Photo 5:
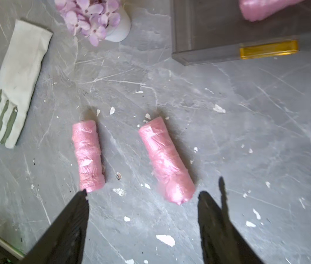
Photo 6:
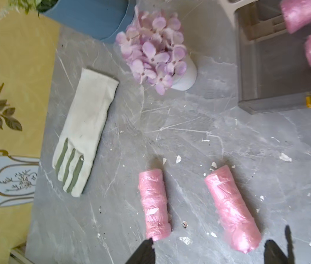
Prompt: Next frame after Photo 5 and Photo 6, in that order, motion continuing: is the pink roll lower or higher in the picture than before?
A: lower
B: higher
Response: A

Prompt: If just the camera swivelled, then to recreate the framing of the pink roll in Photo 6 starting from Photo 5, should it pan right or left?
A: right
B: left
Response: B

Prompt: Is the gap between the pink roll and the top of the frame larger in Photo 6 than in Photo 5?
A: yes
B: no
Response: A

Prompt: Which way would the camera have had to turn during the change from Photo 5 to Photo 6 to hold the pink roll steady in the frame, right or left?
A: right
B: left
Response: A

